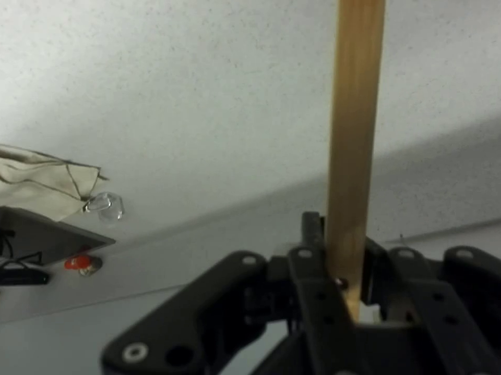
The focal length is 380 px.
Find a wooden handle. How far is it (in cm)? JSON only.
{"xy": [353, 159], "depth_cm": 11.8}
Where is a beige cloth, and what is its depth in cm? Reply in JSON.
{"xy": [28, 180], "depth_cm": 55.2}
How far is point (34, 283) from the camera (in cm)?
101.3
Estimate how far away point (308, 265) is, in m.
0.12
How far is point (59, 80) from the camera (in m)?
0.39
